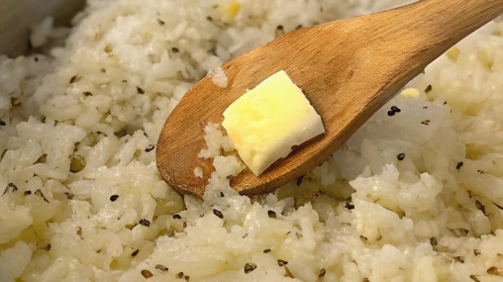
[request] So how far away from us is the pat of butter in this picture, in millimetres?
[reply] 430
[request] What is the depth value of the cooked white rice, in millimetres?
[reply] 417
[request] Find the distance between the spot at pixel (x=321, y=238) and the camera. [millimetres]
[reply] 424
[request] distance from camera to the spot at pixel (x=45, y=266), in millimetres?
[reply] 425
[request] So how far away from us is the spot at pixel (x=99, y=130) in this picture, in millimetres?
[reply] 472
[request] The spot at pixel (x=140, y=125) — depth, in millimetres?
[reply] 479
